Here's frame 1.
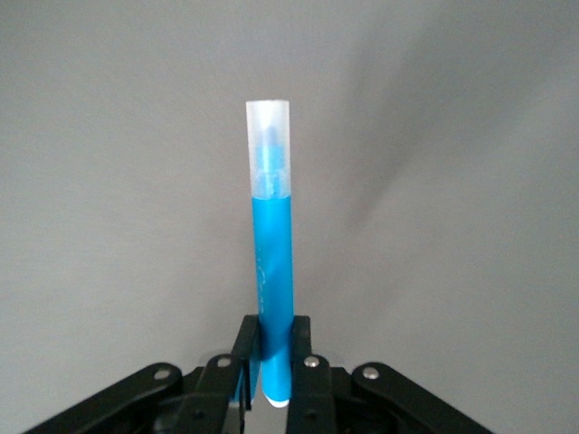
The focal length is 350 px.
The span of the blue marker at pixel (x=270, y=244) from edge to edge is 15 mm.
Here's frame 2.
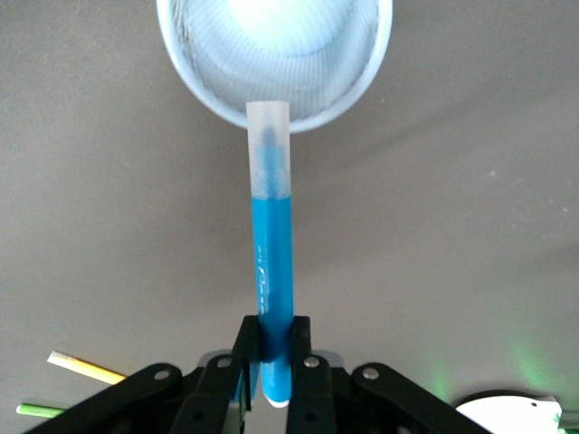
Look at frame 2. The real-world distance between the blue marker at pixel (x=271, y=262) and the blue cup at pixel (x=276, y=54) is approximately 151 mm.
